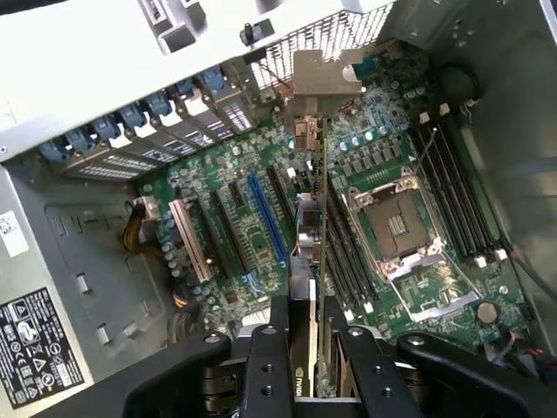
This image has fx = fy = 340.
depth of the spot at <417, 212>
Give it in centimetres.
33.5 cm
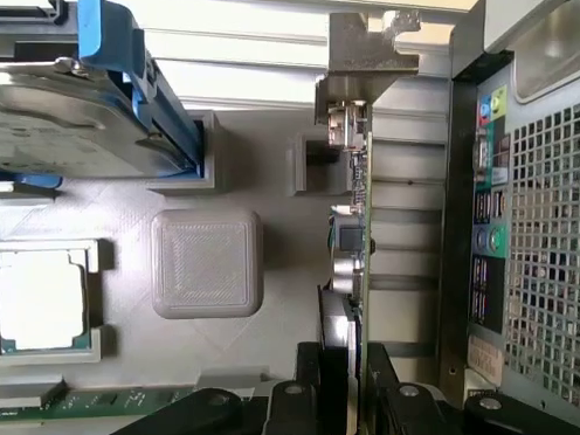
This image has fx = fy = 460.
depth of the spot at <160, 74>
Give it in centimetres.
14.6 cm
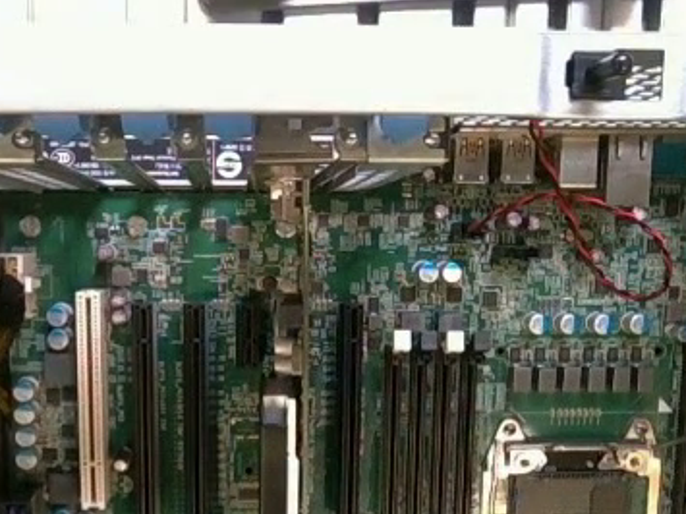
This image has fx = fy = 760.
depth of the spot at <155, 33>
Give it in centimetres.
14.6 cm
